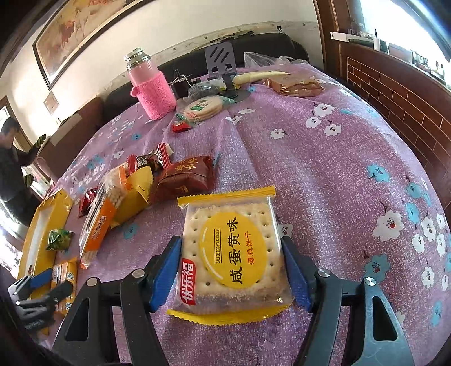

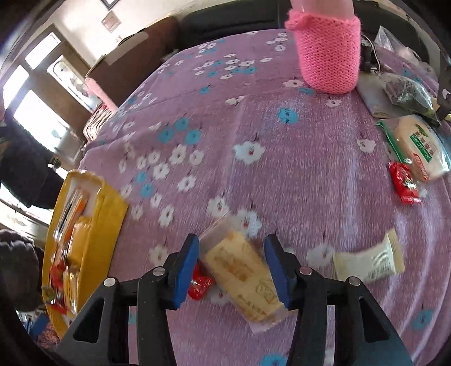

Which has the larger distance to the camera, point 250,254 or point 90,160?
point 90,160
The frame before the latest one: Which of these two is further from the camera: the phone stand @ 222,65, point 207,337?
phone stand @ 222,65
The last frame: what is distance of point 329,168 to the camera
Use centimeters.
12
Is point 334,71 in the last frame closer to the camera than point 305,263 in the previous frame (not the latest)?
no
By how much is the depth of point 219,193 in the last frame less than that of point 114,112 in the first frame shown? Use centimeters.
111
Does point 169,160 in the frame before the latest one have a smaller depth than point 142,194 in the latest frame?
no
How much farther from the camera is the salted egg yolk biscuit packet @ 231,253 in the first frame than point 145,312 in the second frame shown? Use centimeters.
5
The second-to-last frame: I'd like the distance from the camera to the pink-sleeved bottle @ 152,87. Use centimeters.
30
